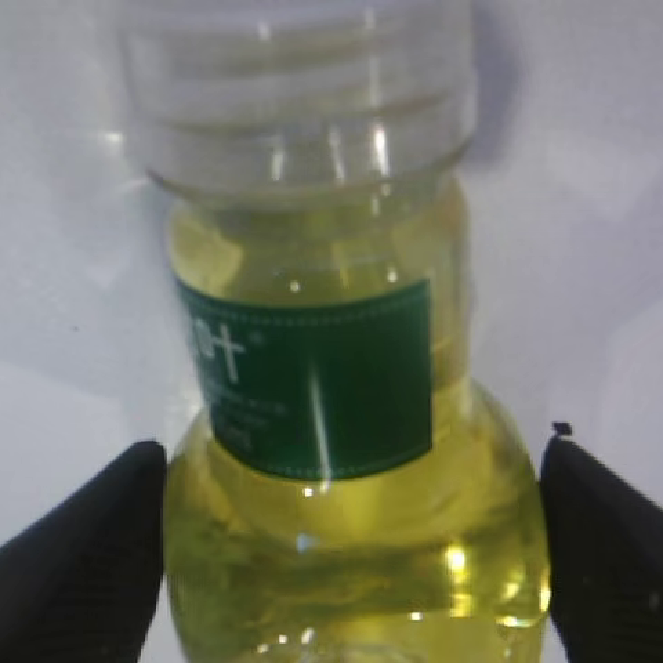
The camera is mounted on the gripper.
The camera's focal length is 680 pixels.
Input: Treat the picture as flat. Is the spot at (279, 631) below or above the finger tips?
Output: Below
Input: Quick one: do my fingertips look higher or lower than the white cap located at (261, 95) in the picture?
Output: Lower
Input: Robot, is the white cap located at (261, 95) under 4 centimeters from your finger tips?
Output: No
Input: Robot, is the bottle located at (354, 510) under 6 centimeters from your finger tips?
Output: Yes
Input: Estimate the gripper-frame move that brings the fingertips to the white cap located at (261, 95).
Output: 1.5 centimeters to the left / 6.6 centimeters up / 1.2 centimeters forward
